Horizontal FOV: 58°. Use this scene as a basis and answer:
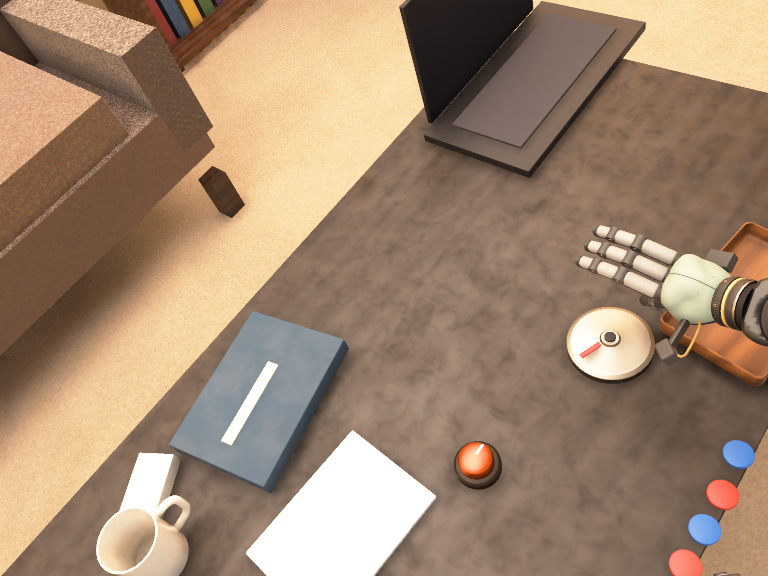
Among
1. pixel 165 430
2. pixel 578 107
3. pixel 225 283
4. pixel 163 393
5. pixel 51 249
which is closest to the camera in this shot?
pixel 165 430

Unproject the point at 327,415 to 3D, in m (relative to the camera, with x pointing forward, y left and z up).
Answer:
(1.040, 0.085, -0.191)

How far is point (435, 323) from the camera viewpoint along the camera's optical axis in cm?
108.6

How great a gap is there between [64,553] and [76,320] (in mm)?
1442

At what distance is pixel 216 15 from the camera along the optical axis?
310.4 centimetres

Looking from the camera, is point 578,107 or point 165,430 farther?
point 578,107

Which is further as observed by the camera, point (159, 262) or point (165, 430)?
point (159, 262)

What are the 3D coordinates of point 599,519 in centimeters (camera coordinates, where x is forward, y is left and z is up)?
(86.3, -26.8, -28.8)

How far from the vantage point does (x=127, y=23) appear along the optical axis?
192.6cm

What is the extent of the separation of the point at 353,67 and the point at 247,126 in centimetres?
47.8

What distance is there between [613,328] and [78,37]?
5.599ft

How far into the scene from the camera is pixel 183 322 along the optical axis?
7.203 feet

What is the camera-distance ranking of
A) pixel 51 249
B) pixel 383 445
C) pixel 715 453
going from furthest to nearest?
pixel 51 249, pixel 383 445, pixel 715 453

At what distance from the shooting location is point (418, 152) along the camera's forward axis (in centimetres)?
131.2

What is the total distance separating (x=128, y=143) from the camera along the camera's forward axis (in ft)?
6.406

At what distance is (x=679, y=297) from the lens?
805 mm

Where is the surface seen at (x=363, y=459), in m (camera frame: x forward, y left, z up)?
(0.977, 0.029, -0.241)

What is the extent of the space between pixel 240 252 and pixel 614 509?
168.1 cm

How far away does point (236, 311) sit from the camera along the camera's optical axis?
7.113 ft

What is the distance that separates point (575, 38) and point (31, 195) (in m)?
1.397

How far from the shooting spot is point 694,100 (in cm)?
121.8

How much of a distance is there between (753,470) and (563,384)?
0.846 metres
